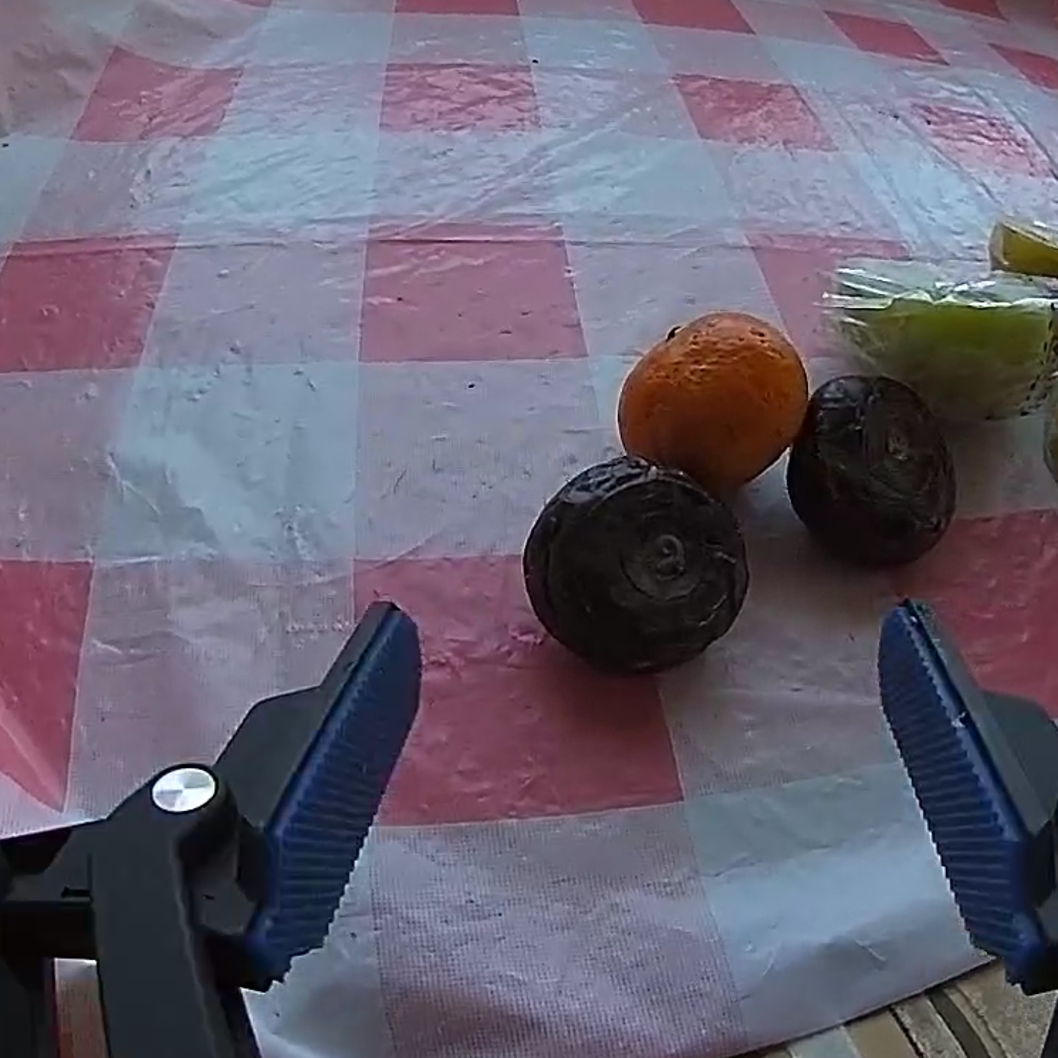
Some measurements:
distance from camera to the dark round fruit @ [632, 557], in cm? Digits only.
15.3
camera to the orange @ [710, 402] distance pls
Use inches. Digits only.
6.7
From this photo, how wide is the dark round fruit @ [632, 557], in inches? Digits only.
1.6
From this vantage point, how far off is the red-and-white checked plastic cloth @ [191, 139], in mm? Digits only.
257
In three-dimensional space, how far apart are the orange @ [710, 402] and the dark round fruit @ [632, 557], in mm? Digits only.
35
